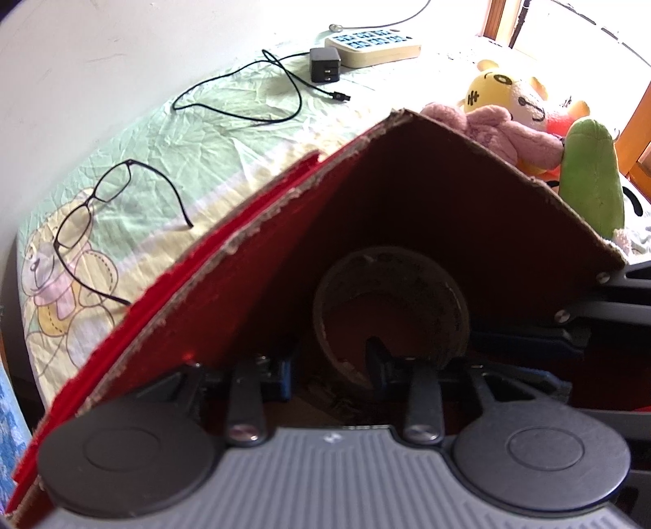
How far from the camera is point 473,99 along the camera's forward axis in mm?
268

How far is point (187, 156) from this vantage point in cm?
30.2

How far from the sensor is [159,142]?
1.056ft

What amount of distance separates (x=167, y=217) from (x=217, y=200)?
0.178ft

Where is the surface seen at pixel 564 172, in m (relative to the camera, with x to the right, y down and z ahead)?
(0.207, -0.090, 0.207)

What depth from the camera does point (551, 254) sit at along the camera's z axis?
102 mm

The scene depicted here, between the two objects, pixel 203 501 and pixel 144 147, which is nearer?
pixel 203 501

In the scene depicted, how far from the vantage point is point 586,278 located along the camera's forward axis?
93 mm

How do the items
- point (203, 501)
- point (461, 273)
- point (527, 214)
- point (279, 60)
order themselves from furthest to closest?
1. point (279, 60)
2. point (461, 273)
3. point (527, 214)
4. point (203, 501)

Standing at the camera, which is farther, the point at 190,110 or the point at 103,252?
the point at 190,110

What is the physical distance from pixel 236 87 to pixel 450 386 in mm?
462

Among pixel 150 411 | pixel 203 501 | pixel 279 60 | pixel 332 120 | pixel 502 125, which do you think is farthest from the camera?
pixel 279 60

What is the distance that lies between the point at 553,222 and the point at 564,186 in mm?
181

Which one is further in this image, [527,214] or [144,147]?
[144,147]

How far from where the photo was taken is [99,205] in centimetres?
27.4

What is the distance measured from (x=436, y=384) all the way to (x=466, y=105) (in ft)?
1.040

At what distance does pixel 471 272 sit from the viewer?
0.482ft

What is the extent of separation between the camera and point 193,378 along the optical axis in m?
0.081

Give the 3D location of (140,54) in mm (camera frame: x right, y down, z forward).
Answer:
(-289, -320, 289)

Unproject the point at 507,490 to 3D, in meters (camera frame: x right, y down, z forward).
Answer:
(0.031, 0.040, 0.038)

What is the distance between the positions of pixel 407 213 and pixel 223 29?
47.6cm

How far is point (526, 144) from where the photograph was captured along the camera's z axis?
0.727ft

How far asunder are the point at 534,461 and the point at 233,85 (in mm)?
506
